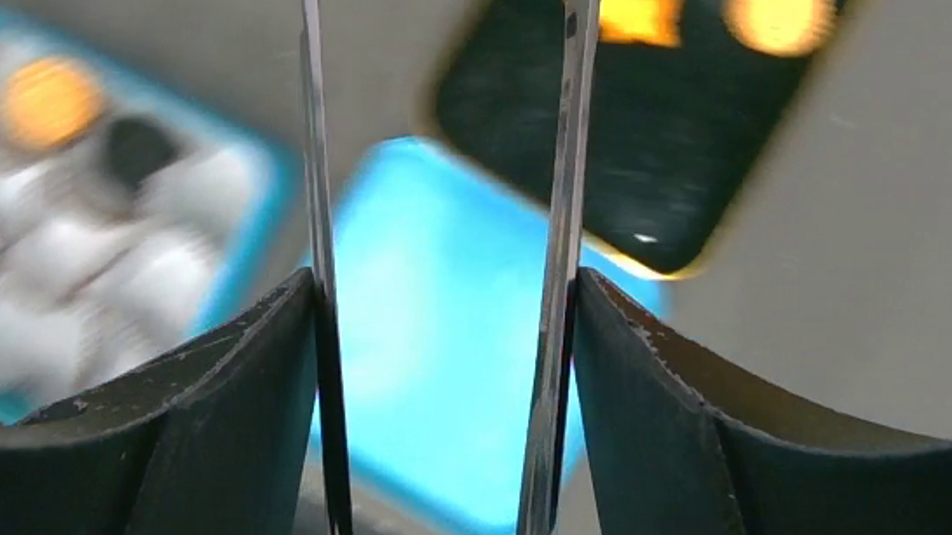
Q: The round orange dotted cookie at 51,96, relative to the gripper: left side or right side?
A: I'm going with left.
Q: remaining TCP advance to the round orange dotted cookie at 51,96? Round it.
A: Estimated 20 centimeters.
